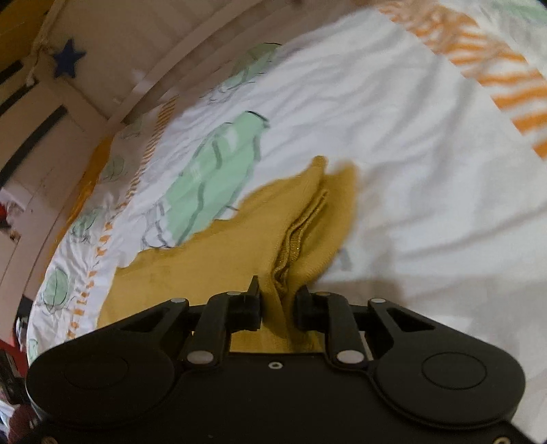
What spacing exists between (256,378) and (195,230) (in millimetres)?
271

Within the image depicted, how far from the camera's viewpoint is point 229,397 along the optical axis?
4.3cm

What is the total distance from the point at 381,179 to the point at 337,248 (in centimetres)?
6.1

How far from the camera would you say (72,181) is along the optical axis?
851 mm

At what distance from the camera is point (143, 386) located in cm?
4.2

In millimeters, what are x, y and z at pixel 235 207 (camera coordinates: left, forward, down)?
(42, 262, -18)

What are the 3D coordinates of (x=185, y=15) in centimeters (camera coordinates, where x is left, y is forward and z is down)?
(35.5, 69.9, -81.9)

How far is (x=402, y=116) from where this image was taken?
18.6 centimetres

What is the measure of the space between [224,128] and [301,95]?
0.15m

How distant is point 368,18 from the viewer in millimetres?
361

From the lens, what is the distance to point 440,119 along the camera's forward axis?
6.20 inches

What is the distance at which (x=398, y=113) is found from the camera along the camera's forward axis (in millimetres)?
190

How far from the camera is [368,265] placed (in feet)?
0.46

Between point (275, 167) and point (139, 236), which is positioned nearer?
point (275, 167)

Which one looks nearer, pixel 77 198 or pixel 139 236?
pixel 139 236

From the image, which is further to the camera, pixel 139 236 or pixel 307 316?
pixel 139 236

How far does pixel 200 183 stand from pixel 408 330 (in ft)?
1.10

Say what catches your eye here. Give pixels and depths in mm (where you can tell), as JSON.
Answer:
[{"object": "mustard garment", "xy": [219, 246]}, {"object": "wooden bed rail", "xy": [164, 65], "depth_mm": 849}]
